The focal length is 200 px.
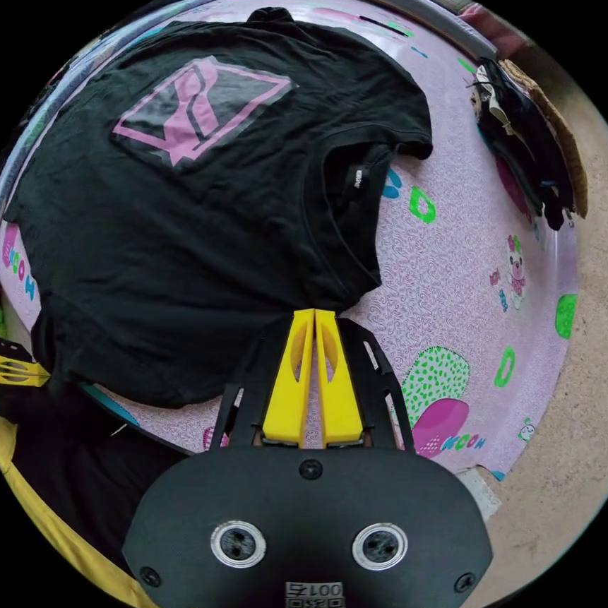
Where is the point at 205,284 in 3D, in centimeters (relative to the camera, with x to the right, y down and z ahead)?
(-10.1, -2.0, 19.1)

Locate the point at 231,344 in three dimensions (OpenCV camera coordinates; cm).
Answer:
(-7.6, 4.1, 19.8)

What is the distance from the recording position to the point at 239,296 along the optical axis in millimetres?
195

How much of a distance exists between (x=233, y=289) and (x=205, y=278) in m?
0.032

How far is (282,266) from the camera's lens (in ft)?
0.639

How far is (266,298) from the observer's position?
0.196 meters

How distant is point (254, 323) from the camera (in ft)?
0.640

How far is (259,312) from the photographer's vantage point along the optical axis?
0.653 feet

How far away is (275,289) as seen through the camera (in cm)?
19.5

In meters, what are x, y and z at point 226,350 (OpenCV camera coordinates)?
(-0.084, 0.049, 0.200)

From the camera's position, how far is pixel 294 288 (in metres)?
0.199

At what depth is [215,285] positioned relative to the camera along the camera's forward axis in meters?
0.192

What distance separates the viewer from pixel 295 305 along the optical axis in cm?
19.5
